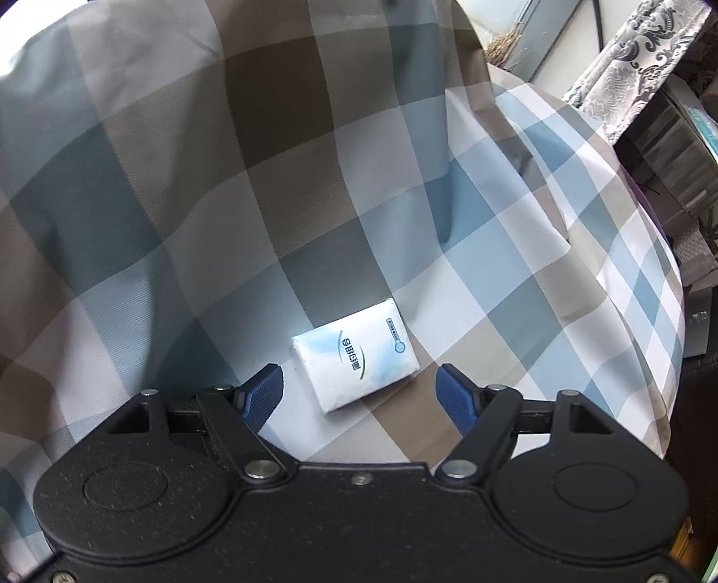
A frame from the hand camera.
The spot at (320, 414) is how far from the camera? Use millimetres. 216 millimetres
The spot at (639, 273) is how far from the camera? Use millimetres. 346 millimetres
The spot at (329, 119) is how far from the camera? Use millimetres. 182 millimetres
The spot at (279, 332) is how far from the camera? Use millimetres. 216 millimetres
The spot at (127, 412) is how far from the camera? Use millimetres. 76 millimetres
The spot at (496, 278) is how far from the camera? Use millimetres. 274 millimetres
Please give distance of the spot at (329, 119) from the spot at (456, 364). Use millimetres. 196 millimetres
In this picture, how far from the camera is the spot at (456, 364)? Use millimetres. 248 millimetres
